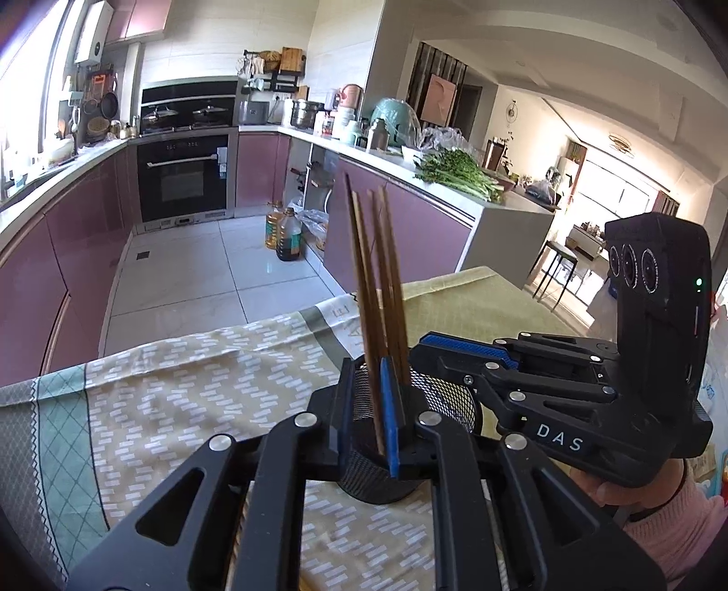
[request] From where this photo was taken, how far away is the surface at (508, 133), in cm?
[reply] 378.3 cm
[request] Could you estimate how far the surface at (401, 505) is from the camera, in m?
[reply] 0.172 m
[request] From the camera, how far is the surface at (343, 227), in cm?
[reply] 134.2 cm
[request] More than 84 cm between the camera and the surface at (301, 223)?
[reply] yes
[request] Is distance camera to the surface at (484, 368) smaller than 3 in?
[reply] no
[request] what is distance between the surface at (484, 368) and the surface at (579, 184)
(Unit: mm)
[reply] 7336 mm
